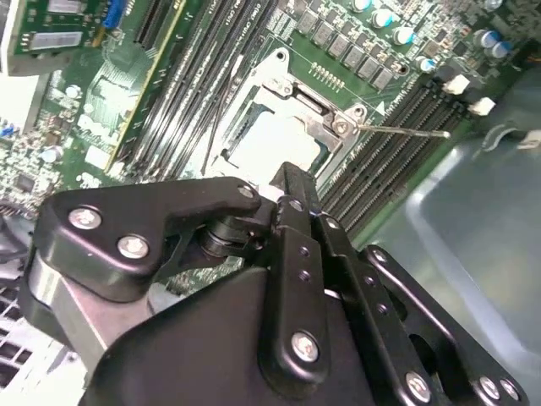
How much further from the camera does pixel [402, 260] appear to be than pixel [367, 266]? Answer in centimeters. Reply in plain English. -> Looks like 9.9 centimeters.
